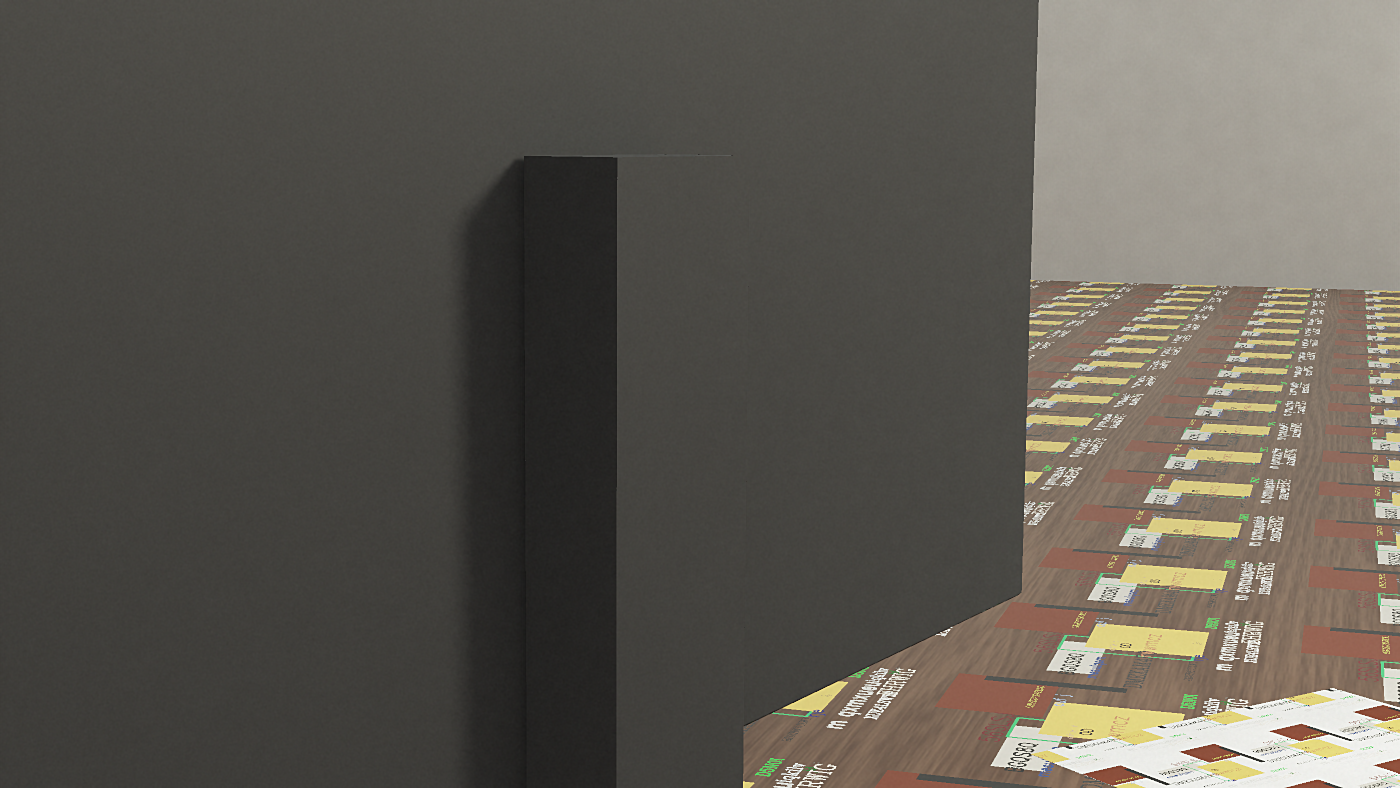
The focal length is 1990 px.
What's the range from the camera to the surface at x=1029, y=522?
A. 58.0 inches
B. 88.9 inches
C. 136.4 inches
A
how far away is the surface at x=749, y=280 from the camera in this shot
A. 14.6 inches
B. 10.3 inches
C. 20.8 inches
C
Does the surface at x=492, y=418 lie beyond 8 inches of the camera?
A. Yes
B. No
A
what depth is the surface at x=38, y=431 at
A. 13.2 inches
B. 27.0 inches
A
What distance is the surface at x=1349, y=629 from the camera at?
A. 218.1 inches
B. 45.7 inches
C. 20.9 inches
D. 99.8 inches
B
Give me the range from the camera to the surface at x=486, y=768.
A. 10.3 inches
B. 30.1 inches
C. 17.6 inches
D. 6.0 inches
C
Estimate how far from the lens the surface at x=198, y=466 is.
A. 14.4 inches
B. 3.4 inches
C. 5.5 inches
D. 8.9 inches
A
